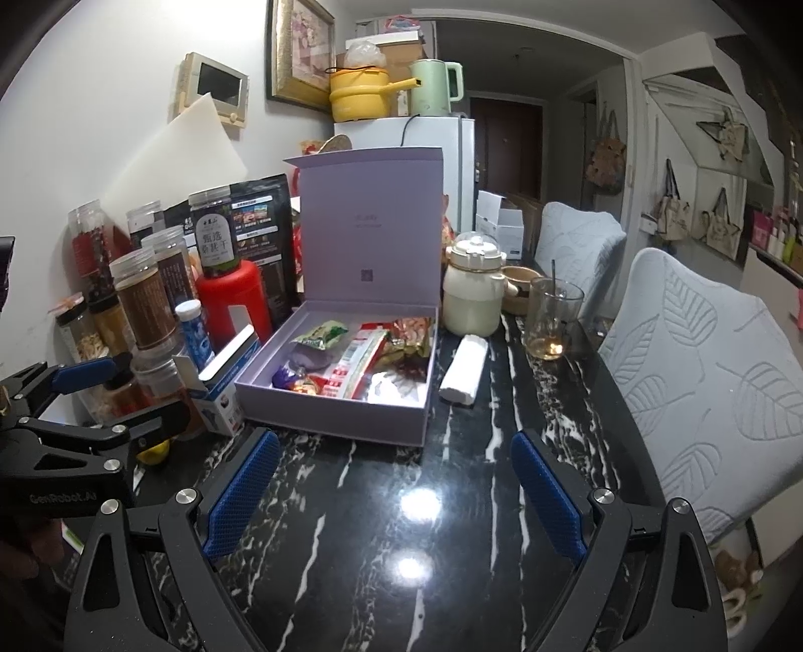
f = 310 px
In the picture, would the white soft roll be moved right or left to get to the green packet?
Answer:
left
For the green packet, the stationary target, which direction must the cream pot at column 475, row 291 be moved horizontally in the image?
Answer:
left
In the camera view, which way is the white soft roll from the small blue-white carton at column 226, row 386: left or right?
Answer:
right
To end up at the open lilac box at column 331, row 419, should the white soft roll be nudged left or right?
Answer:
left
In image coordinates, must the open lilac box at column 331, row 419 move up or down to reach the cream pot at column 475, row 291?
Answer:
up
